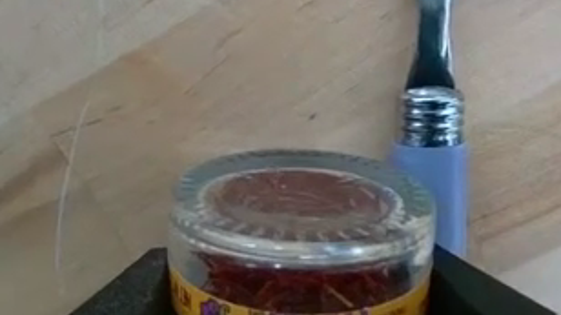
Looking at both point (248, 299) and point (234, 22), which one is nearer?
point (248, 299)

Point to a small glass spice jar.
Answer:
(301, 312)

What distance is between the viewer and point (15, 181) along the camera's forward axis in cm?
10.7

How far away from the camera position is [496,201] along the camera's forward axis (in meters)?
0.122

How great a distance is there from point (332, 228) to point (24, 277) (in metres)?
0.068

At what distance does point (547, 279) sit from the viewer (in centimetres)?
13.0

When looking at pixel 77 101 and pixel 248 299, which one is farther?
pixel 77 101

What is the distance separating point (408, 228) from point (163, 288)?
0.120ft

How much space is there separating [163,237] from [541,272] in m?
0.080

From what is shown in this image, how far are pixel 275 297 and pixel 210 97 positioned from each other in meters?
0.043

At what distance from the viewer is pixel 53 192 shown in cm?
10.9

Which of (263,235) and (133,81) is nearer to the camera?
(263,235)

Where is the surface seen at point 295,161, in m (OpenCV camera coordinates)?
(0.002, 0.001, 0.105)

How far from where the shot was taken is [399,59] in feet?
0.357

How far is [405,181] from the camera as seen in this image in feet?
0.322

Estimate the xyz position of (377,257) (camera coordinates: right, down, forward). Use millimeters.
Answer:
(13, 13, 79)

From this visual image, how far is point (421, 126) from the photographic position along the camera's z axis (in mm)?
109

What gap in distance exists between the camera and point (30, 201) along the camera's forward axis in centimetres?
10.9
